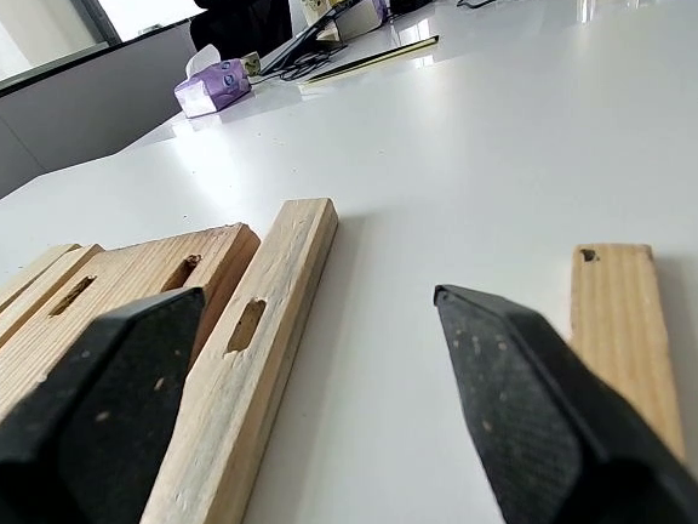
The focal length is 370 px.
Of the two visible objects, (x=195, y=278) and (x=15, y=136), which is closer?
(x=195, y=278)

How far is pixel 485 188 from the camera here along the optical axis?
223 mm

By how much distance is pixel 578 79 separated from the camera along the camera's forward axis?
29.7 centimetres

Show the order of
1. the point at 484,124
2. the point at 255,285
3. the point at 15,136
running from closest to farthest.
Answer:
the point at 255,285
the point at 484,124
the point at 15,136

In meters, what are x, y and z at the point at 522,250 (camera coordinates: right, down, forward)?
(0.080, -0.005, 0.175)

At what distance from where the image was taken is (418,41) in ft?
1.881

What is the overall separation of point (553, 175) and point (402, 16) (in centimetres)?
80.1

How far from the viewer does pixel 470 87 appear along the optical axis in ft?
1.177

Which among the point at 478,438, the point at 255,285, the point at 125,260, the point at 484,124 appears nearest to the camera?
the point at 478,438

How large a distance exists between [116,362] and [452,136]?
281 millimetres

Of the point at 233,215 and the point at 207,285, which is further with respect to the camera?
the point at 233,215

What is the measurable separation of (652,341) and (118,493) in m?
0.139

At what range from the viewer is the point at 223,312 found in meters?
0.171

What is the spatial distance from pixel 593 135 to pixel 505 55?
8.53 inches

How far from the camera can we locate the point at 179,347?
0.086 meters

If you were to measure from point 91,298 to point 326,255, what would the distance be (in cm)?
14.6

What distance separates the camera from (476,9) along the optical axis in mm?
639

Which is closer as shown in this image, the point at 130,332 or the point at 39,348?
the point at 130,332

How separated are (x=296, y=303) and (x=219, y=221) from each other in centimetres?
16.9

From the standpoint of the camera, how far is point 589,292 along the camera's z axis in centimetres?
13.2

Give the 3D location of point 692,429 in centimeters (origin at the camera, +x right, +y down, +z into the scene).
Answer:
(9.4, 4.6, 10.3)

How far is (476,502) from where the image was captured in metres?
0.104

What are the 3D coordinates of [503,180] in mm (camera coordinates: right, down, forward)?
(90, -48, 223)
